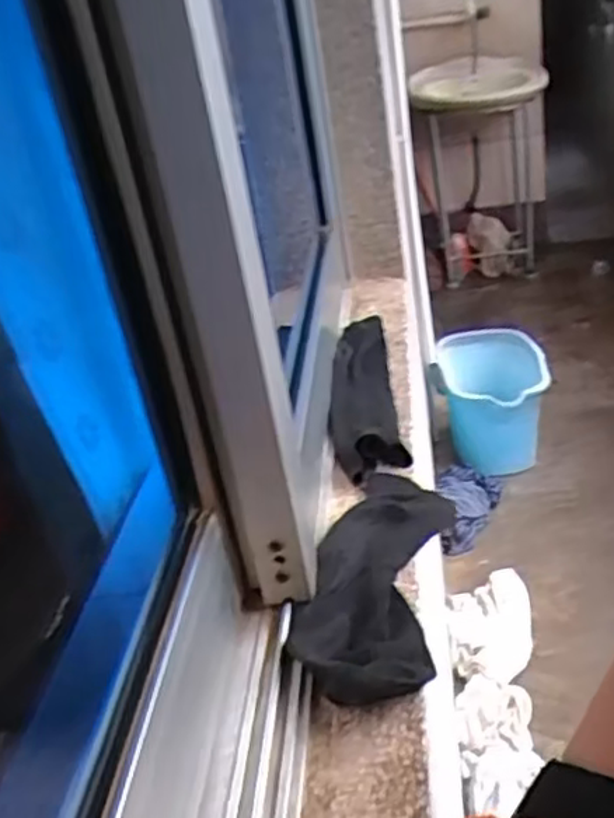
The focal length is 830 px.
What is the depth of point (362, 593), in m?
0.54
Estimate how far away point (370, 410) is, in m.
0.78
